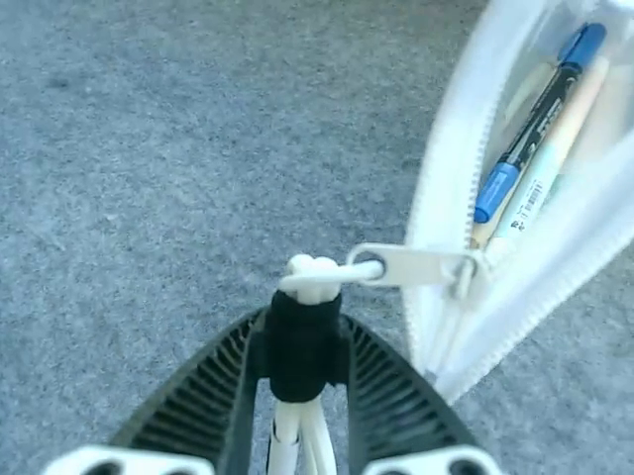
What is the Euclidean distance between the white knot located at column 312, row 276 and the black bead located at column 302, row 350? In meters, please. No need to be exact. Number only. 0.02
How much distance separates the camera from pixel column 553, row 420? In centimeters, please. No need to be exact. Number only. 21
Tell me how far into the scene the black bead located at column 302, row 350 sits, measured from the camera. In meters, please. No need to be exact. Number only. 0.11
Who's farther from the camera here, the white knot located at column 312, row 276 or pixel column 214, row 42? pixel column 214, row 42
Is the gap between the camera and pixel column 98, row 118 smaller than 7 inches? No.
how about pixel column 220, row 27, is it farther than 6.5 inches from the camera Yes.
